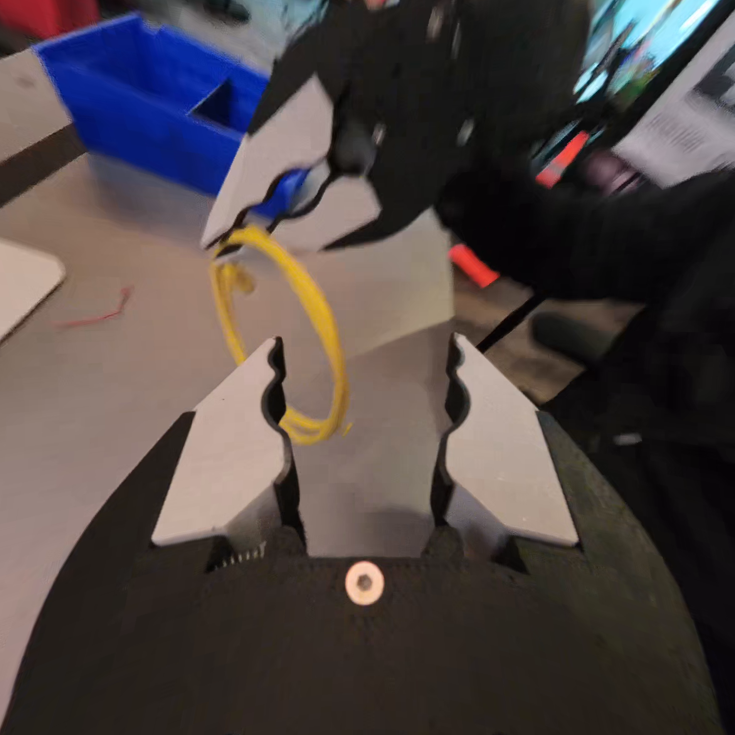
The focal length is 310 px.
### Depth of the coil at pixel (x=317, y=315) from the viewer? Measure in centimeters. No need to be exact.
That's 14 cm.

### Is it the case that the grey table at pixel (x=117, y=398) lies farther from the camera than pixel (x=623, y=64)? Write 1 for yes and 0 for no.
0

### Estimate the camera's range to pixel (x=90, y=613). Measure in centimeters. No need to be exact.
Estimated at 5 cm.

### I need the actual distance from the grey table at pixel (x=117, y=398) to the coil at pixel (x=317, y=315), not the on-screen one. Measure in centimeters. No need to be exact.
Best guess: 25 cm.

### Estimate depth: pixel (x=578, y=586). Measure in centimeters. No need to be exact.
It's 5 cm away.

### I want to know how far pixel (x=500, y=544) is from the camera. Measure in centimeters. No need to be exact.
I'd estimate 6 cm.

